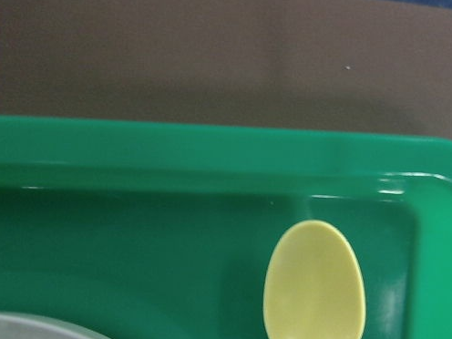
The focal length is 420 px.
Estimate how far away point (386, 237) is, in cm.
17.5
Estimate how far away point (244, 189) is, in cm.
16.5
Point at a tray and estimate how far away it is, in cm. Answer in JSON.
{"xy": [135, 231], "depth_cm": 16.4}
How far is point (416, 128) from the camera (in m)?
0.18
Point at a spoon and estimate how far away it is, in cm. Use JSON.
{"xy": [313, 285], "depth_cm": 14.8}
